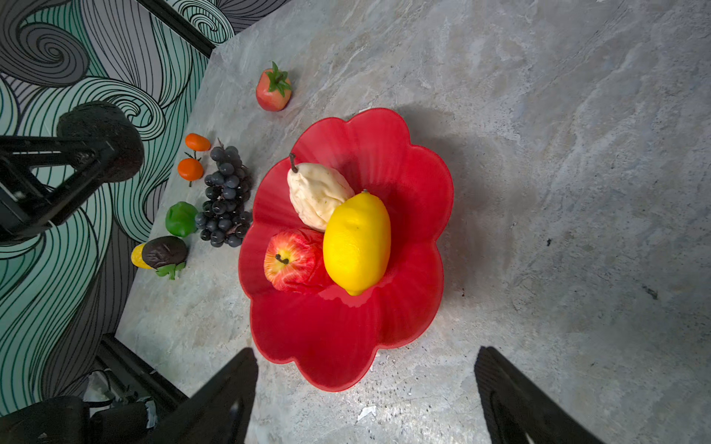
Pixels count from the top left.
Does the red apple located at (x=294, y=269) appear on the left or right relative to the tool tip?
Left
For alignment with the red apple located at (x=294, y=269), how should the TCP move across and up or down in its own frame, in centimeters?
Left by 6.6 cm, down by 5.9 cm
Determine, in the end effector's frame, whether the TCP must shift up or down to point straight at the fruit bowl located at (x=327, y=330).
Down
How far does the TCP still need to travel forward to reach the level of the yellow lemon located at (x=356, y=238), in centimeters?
12.8 cm
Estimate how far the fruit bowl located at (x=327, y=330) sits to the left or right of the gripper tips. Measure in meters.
Left by 0.037 m
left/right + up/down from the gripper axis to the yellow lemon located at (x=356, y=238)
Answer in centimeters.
Left by 0.6 cm, down by 2.4 cm
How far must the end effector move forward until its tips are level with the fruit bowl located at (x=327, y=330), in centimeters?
11.7 cm
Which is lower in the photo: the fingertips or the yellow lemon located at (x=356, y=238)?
The fingertips
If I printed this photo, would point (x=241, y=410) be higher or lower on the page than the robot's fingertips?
Lower
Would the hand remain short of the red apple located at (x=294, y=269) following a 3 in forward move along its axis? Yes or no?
Yes
